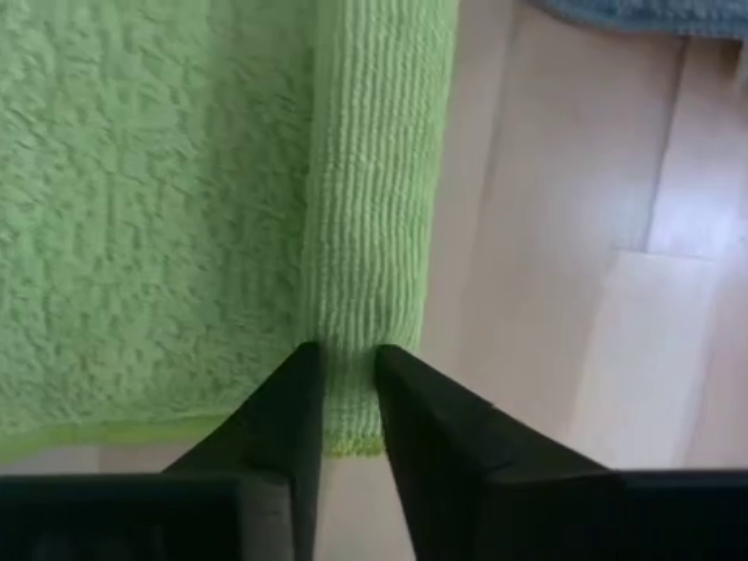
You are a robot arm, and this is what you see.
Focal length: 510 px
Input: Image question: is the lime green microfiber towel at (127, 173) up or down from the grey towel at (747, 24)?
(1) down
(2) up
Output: 1
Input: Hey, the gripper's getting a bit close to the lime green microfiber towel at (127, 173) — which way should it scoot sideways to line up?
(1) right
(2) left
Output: 2
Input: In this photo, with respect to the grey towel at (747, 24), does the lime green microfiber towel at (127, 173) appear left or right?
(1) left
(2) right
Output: 1
